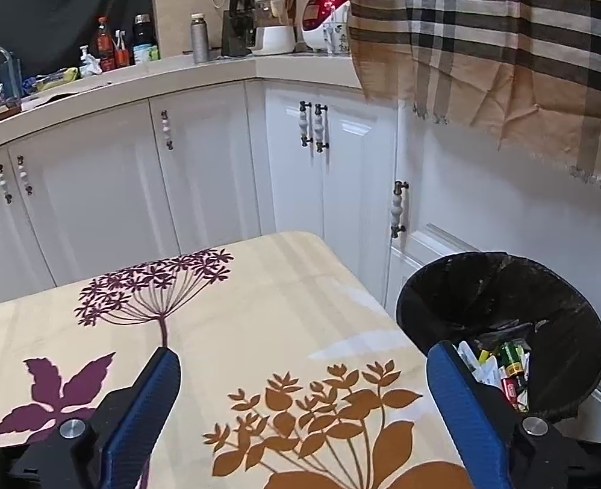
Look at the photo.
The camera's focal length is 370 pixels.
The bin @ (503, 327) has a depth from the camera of 49.1 cm.
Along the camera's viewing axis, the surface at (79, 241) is 98.6 cm out.
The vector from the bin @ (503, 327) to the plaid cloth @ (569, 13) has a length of 44.2 cm.
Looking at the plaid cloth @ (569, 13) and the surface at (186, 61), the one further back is the surface at (186, 61).
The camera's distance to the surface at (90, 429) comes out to 6.9 cm.
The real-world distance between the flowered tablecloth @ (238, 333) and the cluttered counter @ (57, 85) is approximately 147.0 cm.
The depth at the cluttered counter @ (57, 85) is 116.1 cm.
